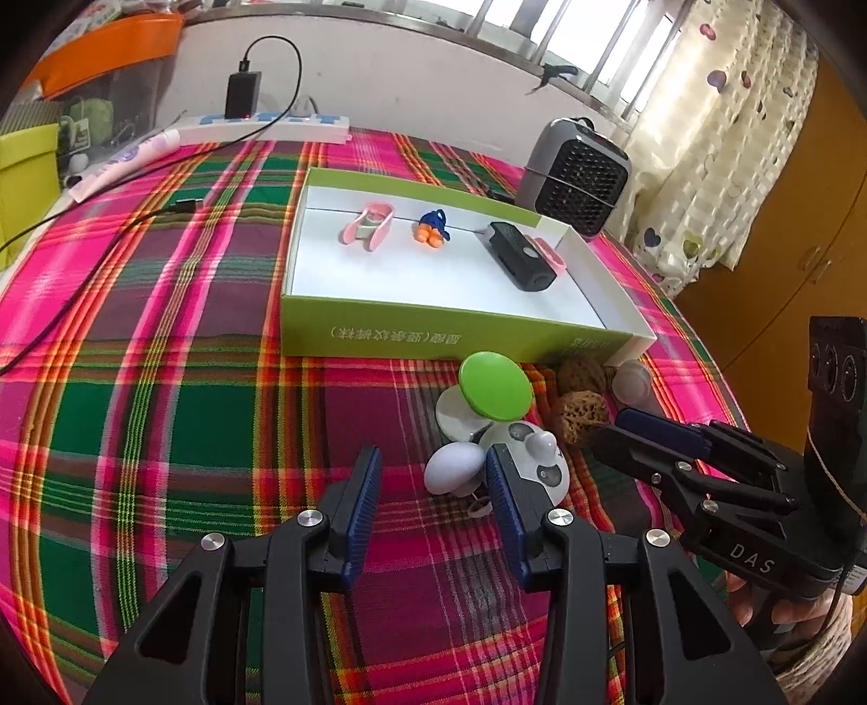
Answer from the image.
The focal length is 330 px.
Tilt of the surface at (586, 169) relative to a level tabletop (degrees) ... 84
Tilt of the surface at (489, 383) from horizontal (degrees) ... 1
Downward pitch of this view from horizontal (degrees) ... 46
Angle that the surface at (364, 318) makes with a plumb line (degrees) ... 1
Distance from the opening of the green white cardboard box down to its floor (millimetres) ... 36
